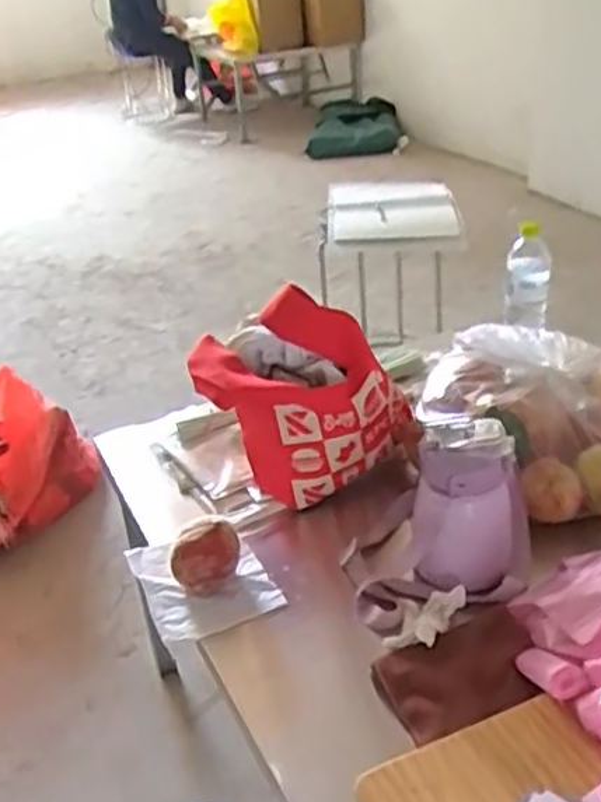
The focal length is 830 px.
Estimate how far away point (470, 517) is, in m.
0.830
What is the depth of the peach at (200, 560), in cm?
92.5
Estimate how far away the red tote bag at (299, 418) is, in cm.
104.1
